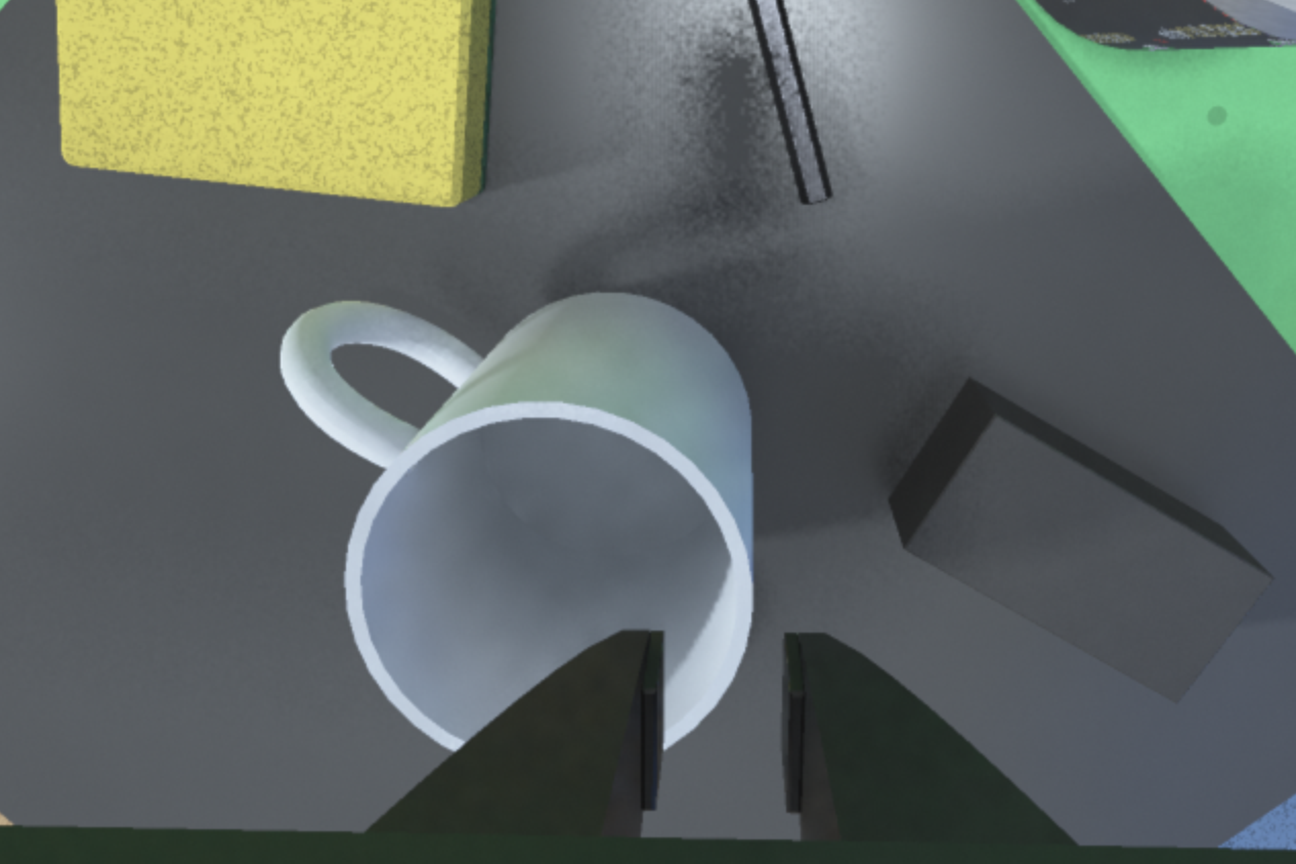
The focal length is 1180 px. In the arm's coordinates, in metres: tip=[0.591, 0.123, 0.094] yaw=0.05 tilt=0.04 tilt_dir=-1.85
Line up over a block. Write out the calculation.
Block: at (1075, 541)
Where the gripper would land: (738, 332)
Gap right in the picture ≈ 0.086 m
Gap up in the picture ≈ -0.043 m
Picture right, in the arm's axes = (cos(yaw), sin(yaw)) = (cos(0.05), sin(0.05)) = (0.999, 0.050)
Picture up, in the arm's axes = (-sin(yaw), cos(yaw)) = (-0.050, 0.999)
Move = gap right · picture right + gap up · picture up = 0.086 · (0.999, 0.050) + (-0.043) · (-0.050, 0.999) = (0.088, -0.039) m
Target = tip + move = (0.591, 0.123) + (0.088, -0.039) = (0.679, 0.084) m
Distance to move = √(0.088² + (-0.039)²) = 0.096 m
Lined up already (within 0.02 m)? 0.096 ≥ 0.02, so no
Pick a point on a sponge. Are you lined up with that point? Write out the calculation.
Sponge: at (273, 48)
Where the gripper would land: (738, 332)
Gap right in the picture ≈ -0.110 m
Gap up in the picture ≈ 0.073 m
Picture right, in the arm's axes = (cos(yaw), sin(yaw)) = (cos(0.05), sin(0.05)) = (0.999, 0.050)
Picture up, in the arm's axes = (-sin(yaw), cos(yaw)) = (-0.050, 0.999)
Move = gap right · picture right + gap up · picture up = -0.110 · (0.999, 0.050) + 0.073 · (-0.050, 0.999) = (-0.114, 0.067) m
Target = tip + move = (0.591, 0.123) + (-0.114, 0.067) = (0.477, 0.190) m
Distance to move = √((-0.114)² + 0.067²) = 0.132 m
Lined up (within 0.02 m)? 0.132 ≥ 0.02, so no
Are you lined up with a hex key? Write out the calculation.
Hex key: at (770, 37)
Where the gripper would land: (738, 332)
Gap right in the picture ≈ 0.007 m
Gap up in the picture ≈ 0.077 m
Picture right, in the arm's axes = (cos(yaw), sin(yaw)) = (cos(0.05), sin(0.05)) = (0.999, 0.050)
Picture up, in the arm's axes = (-sin(yaw), cos(yaw)) = (-0.050, 0.999)
Move = gap right · picture right + gap up · picture up = 0.007 · (0.999, 0.050) + 0.077 · (-0.050, 0.999) = (0.003, 0.077) m
Target = tip + move = (0.591, 0.123) + (0.003, 0.077) = (0.594, 0.200) m
Distance to move = √(0.003² + 0.077²) = 0.077 m
Lined up (within 0.02 m)? 0.077 ≥ 0.02, so no
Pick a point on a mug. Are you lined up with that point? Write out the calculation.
Mug: at (543, 504)
Where the gripper would land: (738, 332)
Gap right in the picture ≈ -0.054 m
Gap up in the picture ≈ -0.049 m
Picture right, in the arm's axes = (cos(yaw), sin(yaw)) = (cos(0.05), sin(0.05)) = (0.999, 0.050)
Picture up, in the arm's axes = (-sin(yaw), cos(yaw)) = (-0.050, 0.999)
Move = gap right · picture right + gap up · picture up = -0.054 · (0.999, 0.050) + (-0.049) · (-0.050, 0.999) = (-0.051, -0.052) m
Target = tip + move = (0.591, 0.123) + (-0.051, -0.052) = (0.540, 0.071) m
Distance to move = √((-0.051)² + (-0.052)²) = 0.073 m
Lined up (within 0.02 m)? 0.073 ≥ 0.02, so no
